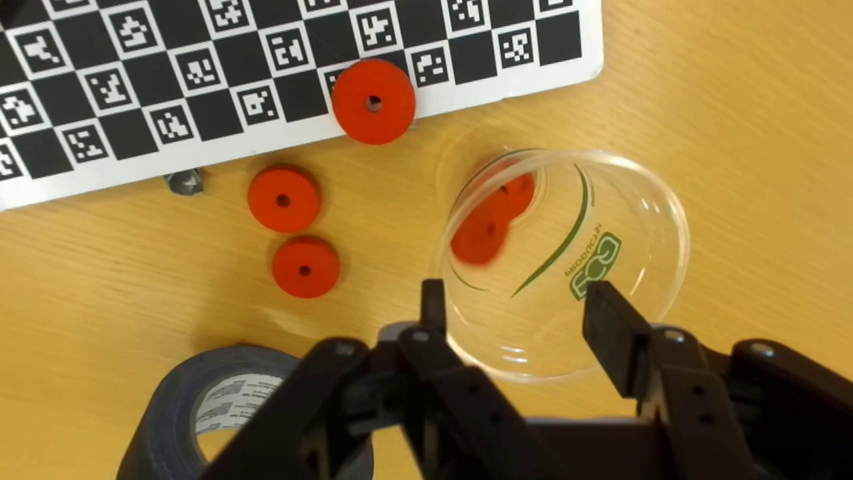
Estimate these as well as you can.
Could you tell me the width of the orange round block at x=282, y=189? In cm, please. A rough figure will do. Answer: It's about 4 centimeters across.
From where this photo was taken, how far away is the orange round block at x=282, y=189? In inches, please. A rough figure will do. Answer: It's 10 inches away.
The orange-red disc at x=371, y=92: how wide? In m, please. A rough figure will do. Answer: roughly 0.04 meters
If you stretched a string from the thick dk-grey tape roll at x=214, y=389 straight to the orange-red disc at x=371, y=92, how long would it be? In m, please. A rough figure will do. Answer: Straight line: 0.18 meters.
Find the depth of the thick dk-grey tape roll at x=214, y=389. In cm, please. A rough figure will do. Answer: Depth: 26 centimeters.
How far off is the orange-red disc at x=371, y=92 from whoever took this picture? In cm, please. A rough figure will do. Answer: 21 centimeters or so.
